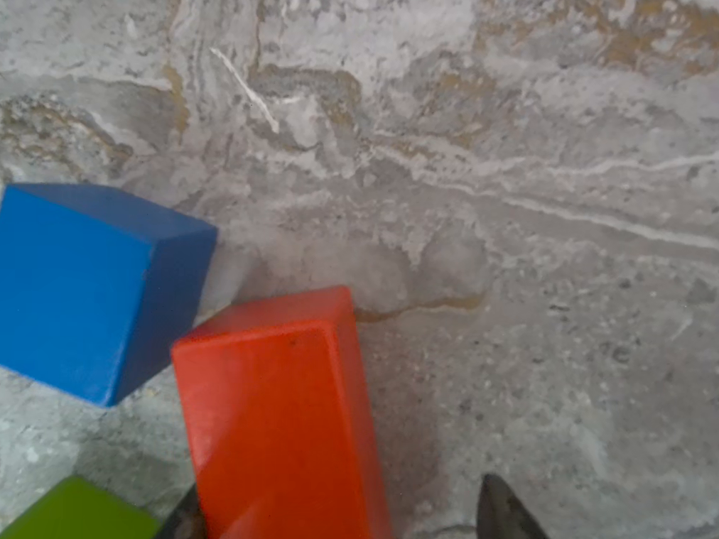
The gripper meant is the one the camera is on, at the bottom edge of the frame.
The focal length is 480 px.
sideways offset of the blue cube from fingertips: Left: 4.5 cm
tool tip to the blue cube along axis: 0.9 cm
Tool tip up/down in camera frame to the blue cube: Up
